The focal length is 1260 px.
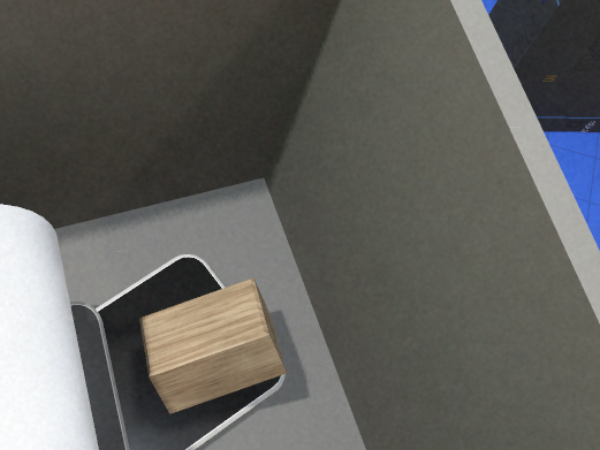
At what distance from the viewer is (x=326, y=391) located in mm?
544

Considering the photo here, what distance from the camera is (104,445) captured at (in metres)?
0.498

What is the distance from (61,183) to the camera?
50.7 centimetres

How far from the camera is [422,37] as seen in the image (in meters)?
0.392

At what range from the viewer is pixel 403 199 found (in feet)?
1.431

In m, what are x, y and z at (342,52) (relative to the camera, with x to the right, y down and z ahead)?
(0.015, -0.062, 0.455)

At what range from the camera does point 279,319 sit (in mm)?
553

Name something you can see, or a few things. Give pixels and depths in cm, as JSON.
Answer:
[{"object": "block", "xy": [211, 345], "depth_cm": 48.7}]

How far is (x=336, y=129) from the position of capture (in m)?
0.479

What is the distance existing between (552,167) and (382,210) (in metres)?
0.110

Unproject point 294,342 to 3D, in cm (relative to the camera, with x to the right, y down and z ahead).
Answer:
(-0.3, 5.1, 55.0)

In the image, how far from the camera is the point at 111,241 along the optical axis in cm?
55.1
